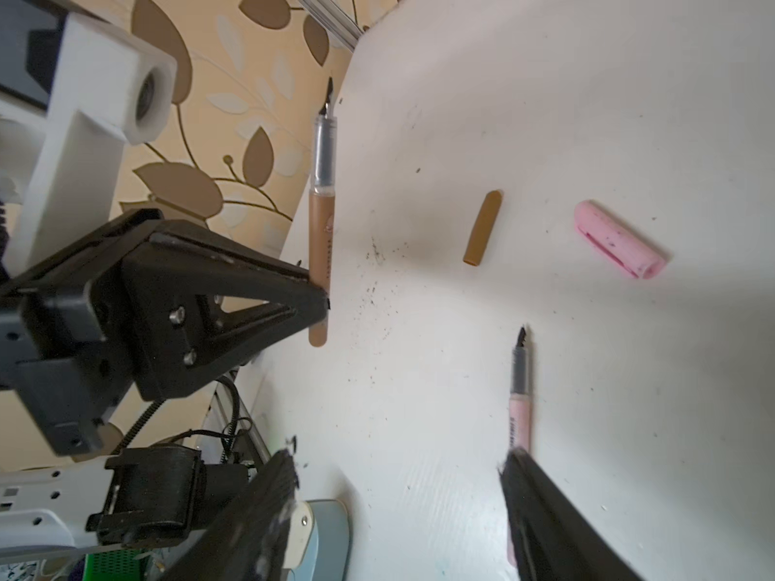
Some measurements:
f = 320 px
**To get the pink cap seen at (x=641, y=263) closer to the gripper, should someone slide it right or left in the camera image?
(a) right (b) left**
(b) left

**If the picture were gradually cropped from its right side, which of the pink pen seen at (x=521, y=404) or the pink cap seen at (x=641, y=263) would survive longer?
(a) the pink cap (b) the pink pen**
(b) the pink pen

